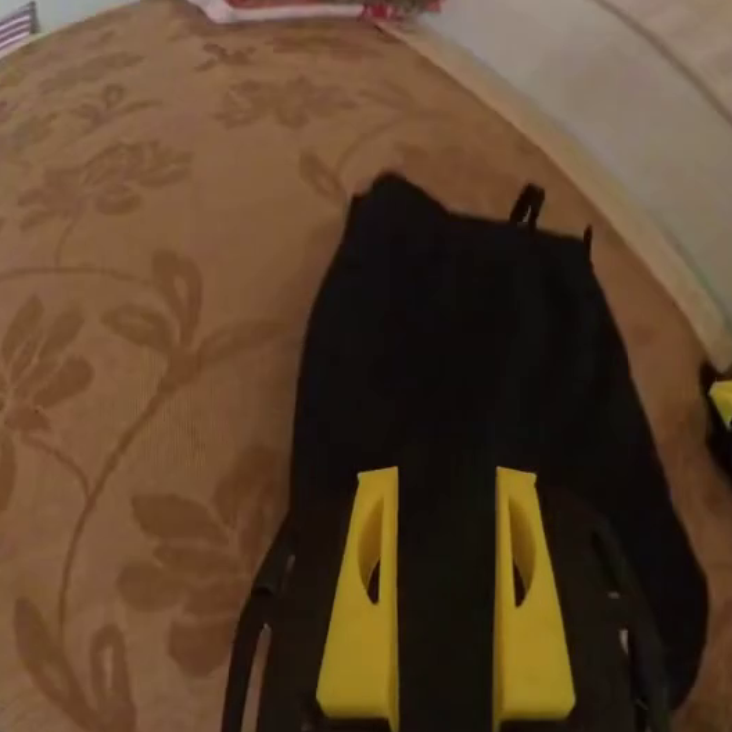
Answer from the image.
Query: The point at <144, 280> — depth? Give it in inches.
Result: 12.2 inches
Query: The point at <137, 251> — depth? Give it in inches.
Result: 12.7 inches
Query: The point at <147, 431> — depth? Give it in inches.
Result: 9.9 inches
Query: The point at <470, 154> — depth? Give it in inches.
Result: 18.9 inches
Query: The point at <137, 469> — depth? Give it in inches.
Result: 9.4 inches
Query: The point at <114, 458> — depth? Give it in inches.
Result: 9.5 inches
